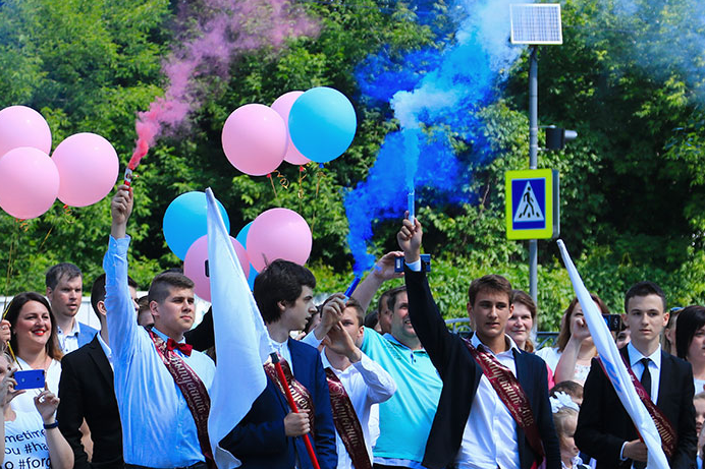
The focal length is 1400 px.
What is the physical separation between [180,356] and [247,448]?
2.29ft

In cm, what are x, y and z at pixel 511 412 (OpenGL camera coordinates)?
(75, -84, -664)

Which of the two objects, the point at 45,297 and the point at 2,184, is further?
the point at 2,184

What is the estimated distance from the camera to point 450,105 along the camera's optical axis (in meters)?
19.6

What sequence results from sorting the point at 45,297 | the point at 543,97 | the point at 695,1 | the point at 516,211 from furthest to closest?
the point at 543,97
the point at 695,1
the point at 516,211
the point at 45,297

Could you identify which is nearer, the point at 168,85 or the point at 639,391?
the point at 639,391

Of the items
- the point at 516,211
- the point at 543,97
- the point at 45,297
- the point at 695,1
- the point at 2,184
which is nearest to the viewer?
the point at 45,297

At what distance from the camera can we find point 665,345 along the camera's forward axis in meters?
9.21

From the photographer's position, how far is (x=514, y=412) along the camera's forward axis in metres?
6.63

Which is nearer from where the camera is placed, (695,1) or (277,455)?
(277,455)

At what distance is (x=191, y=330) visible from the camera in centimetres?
694

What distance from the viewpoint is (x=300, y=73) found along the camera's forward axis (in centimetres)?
2222

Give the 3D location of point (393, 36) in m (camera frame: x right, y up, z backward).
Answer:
(0.62, 2.97, -20.81)

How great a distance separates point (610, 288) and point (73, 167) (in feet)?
53.8

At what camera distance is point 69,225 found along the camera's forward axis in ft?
77.2

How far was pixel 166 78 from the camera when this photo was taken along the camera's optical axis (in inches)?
1041

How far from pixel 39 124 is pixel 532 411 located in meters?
6.14

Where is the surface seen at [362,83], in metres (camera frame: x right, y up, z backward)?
(0.15, 2.38, -21.94)

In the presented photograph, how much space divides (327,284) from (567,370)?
1244 centimetres

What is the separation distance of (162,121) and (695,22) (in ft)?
35.6

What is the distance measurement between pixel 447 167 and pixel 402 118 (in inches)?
110

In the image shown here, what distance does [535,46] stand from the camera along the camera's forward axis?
48.1 feet

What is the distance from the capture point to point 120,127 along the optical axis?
25555 millimetres
